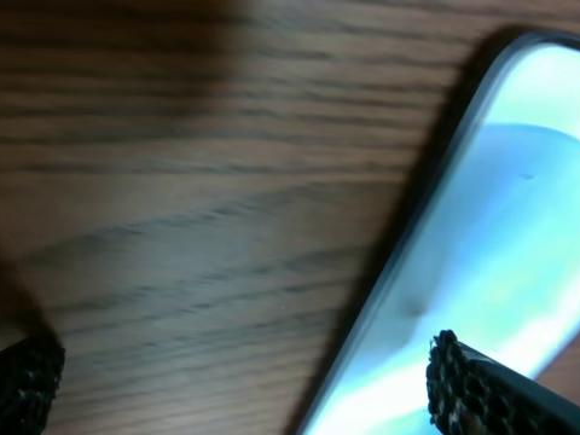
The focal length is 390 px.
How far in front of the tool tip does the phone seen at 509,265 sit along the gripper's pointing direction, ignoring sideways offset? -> 1.8 centimetres ahead.
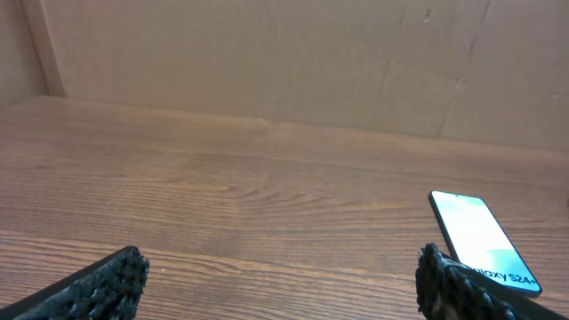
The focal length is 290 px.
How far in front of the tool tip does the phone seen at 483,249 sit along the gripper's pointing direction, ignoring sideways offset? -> 18.1 centimetres ahead.
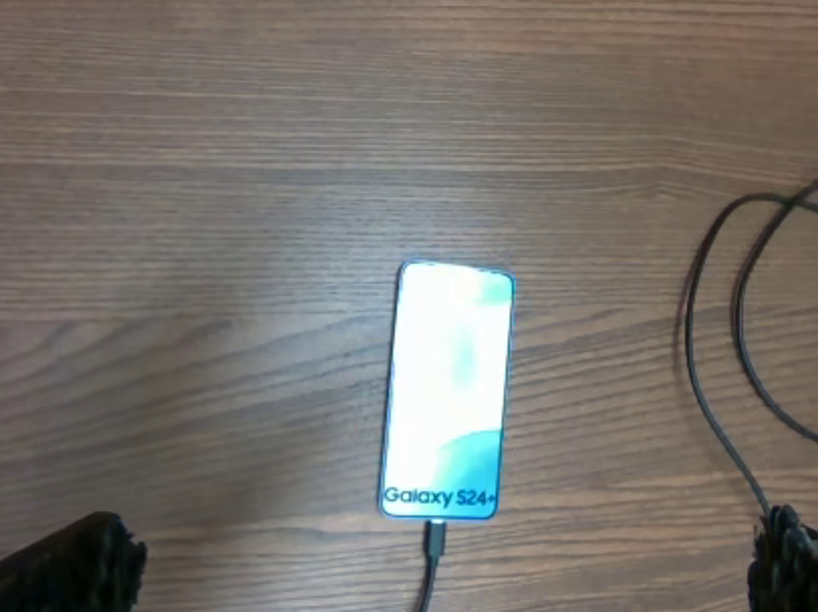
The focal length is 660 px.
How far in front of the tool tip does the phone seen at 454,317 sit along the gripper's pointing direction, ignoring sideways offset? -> 30.3 centimetres ahead.
